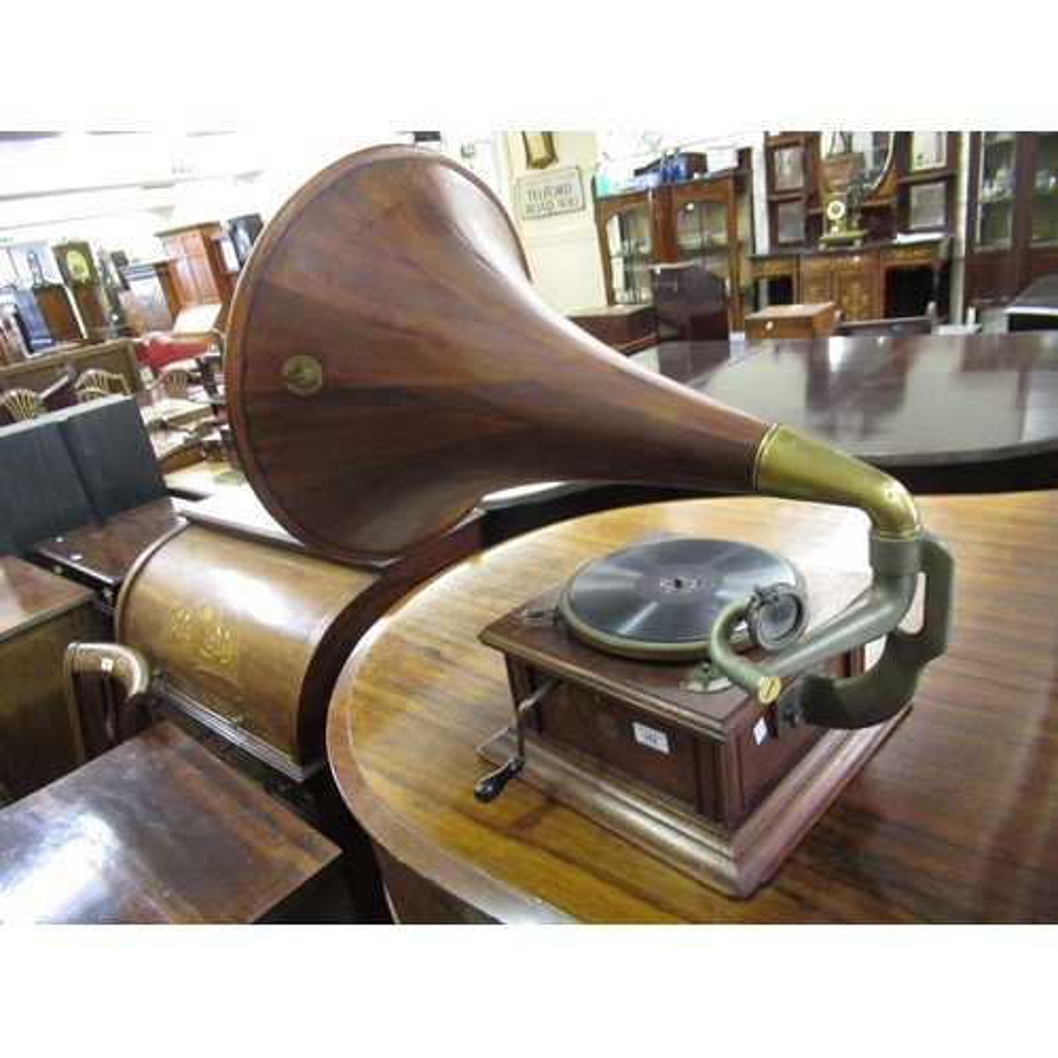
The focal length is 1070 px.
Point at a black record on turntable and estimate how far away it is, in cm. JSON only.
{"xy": [667, 595], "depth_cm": 116.2}
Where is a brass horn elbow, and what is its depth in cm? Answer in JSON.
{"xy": [832, 481], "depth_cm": 93.6}
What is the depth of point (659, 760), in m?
1.10
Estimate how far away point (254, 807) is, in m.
1.54
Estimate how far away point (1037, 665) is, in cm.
130.4
